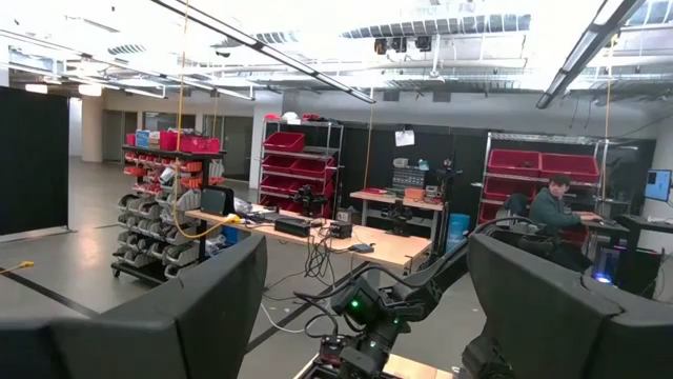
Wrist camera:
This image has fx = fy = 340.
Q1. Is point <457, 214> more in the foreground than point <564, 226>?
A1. No.

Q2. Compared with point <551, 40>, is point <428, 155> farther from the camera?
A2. Yes.

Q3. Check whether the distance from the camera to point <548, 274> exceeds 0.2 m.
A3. No.

